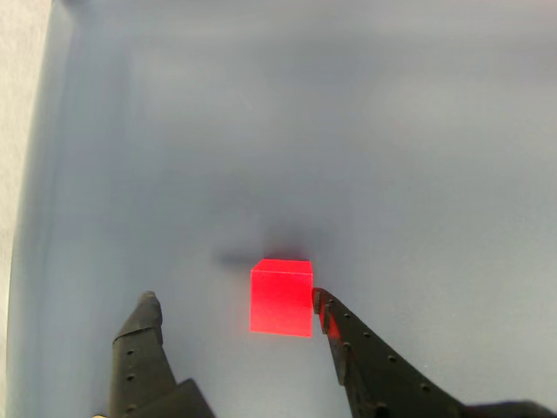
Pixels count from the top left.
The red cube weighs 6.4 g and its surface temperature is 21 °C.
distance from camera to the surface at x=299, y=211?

0.158 metres.

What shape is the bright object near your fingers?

It is a cube.

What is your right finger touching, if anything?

Apparently the red cube's side

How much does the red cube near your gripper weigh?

The red cube weighs 6.4 g.

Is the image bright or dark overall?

Bright

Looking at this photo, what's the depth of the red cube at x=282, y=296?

0.118 metres.

